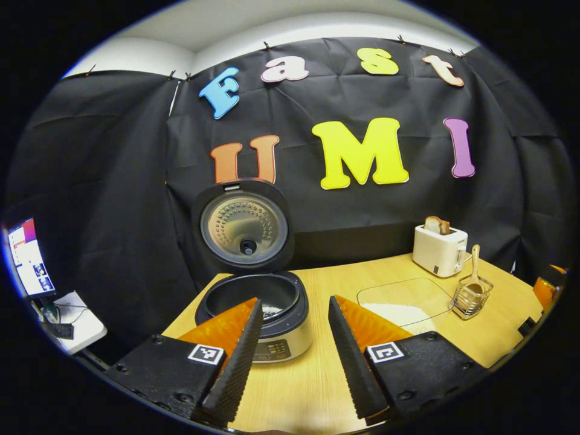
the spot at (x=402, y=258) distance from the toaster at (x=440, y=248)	234 millimeters
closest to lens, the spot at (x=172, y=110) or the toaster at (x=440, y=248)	The toaster at (x=440, y=248)
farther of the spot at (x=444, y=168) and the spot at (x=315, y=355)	The spot at (x=444, y=168)
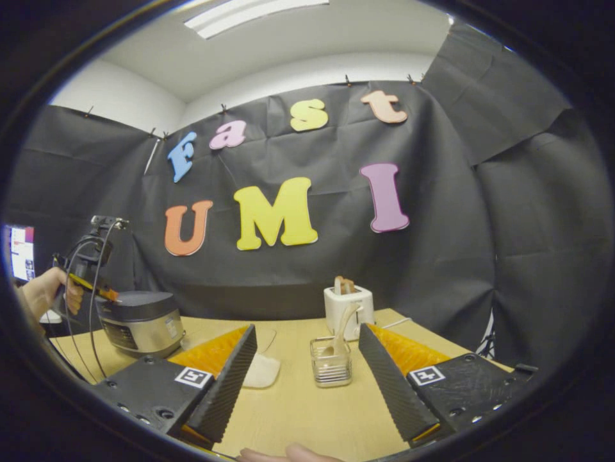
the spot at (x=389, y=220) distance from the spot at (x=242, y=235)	604 millimeters
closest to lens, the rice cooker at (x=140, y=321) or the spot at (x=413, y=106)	The rice cooker at (x=140, y=321)
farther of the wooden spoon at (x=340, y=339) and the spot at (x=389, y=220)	The spot at (x=389, y=220)
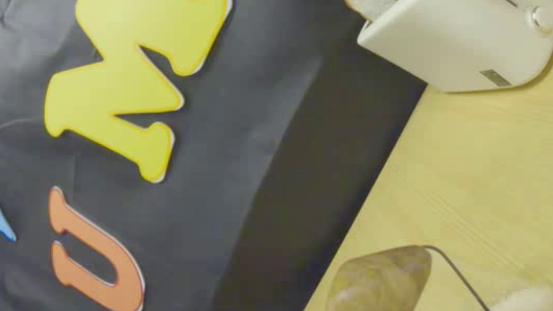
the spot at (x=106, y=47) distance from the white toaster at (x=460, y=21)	521 millimeters
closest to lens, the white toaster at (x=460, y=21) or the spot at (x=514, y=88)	The white toaster at (x=460, y=21)
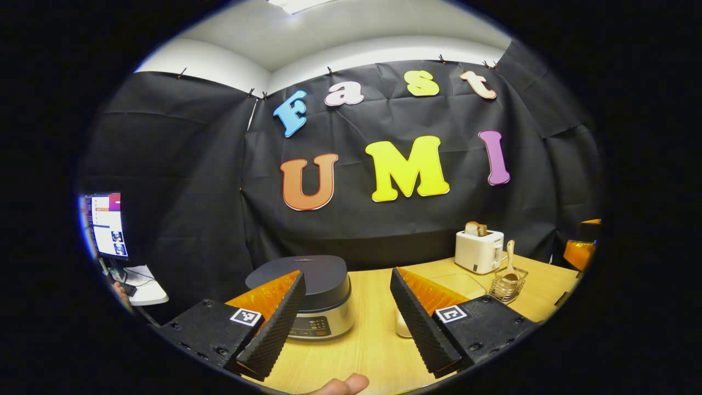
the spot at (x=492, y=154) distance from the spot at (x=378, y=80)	759 millimeters
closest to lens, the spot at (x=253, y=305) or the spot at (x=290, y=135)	The spot at (x=253, y=305)
